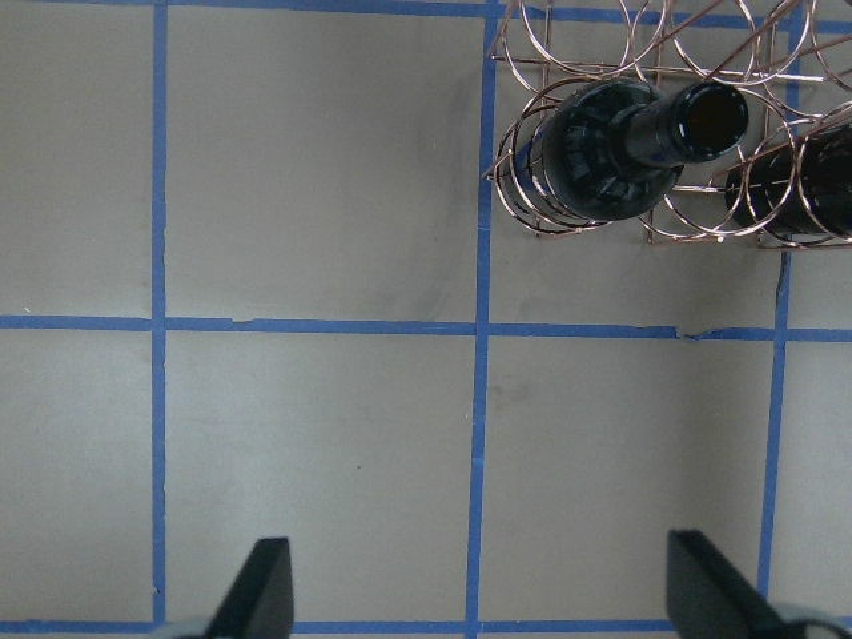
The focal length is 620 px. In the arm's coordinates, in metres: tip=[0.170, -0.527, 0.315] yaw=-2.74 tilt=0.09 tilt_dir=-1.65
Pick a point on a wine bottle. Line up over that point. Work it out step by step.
Wine bottle: at (610, 152)
Spot straight below the gripper: (430, 388)
Gap right in the picture: about 0.078 m
Gap up in the picture: about 0.132 m
Picture right, in the arm's axes = (cos(yaw), sin(yaw)) = (cos(-2.74), sin(-2.74)) = (-0.920, -0.391)
Picture up, in the arm's axes = (-sin(yaw), cos(yaw)) = (0.391, -0.920)
Move = gap right * picture right + gap up * picture up = 0.078 * (-0.920, -0.391) + 0.132 * (0.391, -0.920) = (-0.020, -0.152) m
Goal = tip + move = (0.170, -0.527) + (-0.020, -0.152) = (0.150, -0.679) m
Distance to move = sqrt((-0.020)^2 + (-0.152)^2) = 0.153 m
Lined up before moving (within 0.02 m)? 0.153 >= 0.02, so no
